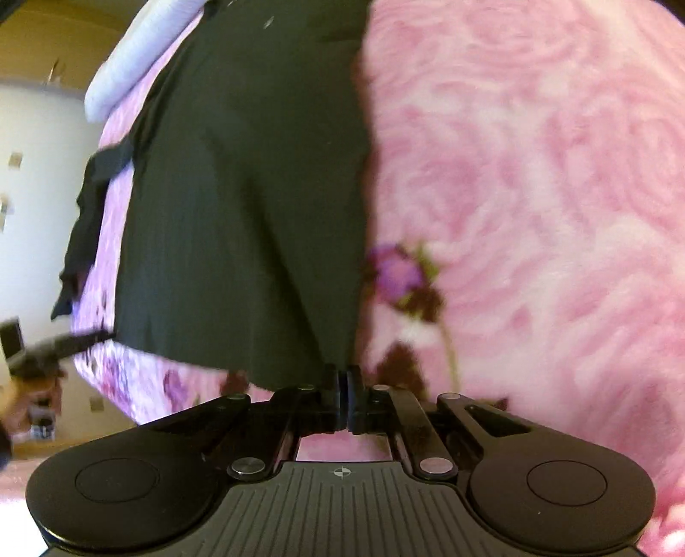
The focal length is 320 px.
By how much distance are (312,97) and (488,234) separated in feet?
0.49

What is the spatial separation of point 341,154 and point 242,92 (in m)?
0.15

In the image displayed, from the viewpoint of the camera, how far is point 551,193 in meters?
0.12

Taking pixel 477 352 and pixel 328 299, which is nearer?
pixel 477 352

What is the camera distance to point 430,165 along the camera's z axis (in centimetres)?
15.5

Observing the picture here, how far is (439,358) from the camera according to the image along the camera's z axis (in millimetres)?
148

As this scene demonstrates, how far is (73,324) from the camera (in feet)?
2.47

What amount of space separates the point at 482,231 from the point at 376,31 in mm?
181

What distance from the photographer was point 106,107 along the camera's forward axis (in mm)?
682

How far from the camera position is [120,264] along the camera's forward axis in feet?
1.52

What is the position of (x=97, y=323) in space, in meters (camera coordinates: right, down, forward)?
(-0.543, 0.072, 0.565)

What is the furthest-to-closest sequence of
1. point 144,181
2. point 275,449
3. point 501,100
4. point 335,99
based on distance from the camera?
point 144,181, point 335,99, point 501,100, point 275,449

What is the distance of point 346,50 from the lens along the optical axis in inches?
7.65

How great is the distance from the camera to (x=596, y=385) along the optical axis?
0.10 meters

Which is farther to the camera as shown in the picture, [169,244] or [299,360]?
[169,244]

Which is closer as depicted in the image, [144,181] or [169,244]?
[169,244]

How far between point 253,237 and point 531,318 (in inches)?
6.82

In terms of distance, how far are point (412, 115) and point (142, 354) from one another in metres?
0.43

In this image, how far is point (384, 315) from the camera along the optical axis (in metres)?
0.17

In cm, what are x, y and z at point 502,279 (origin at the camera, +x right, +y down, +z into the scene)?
(7.8, -0.6, 13.2)

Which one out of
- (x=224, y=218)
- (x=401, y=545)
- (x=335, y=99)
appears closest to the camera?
(x=401, y=545)

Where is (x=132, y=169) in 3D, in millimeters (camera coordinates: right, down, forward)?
(-387, -234, 475)

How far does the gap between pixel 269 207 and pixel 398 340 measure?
0.403 ft
